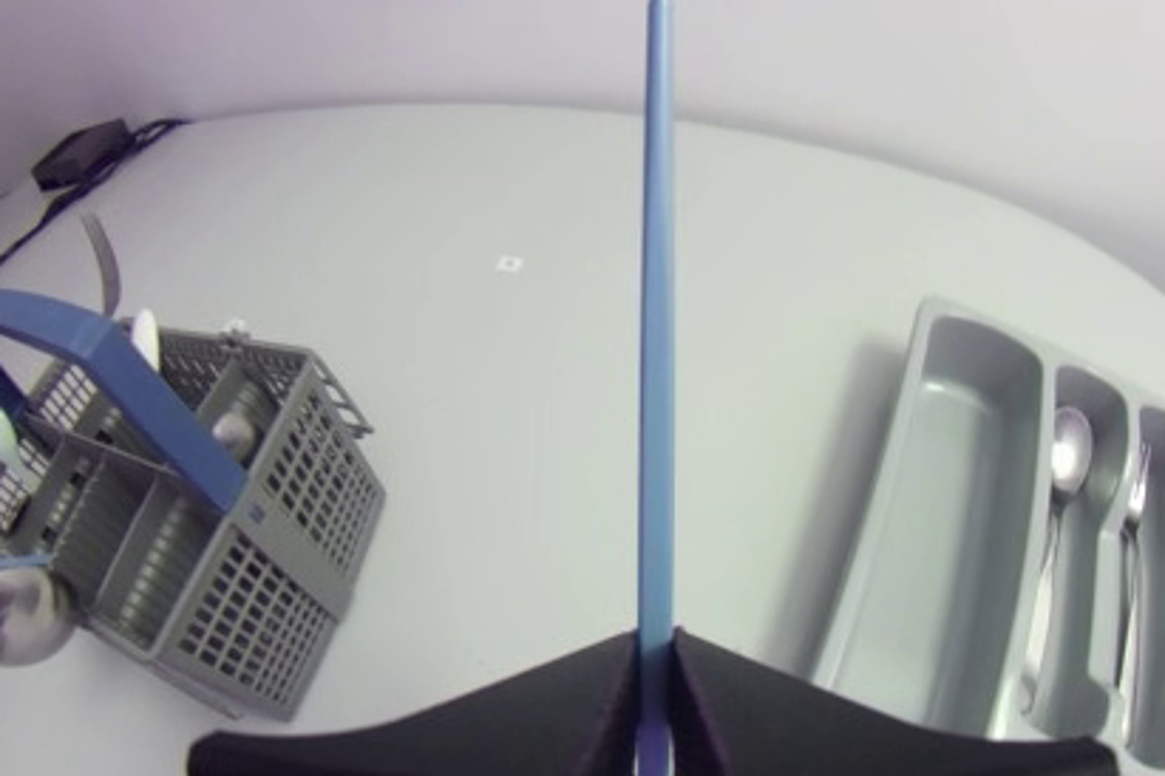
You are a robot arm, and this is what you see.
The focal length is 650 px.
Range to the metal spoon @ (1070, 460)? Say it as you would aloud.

Thirteen inches.

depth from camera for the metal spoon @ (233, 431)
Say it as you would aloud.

Ten inches.

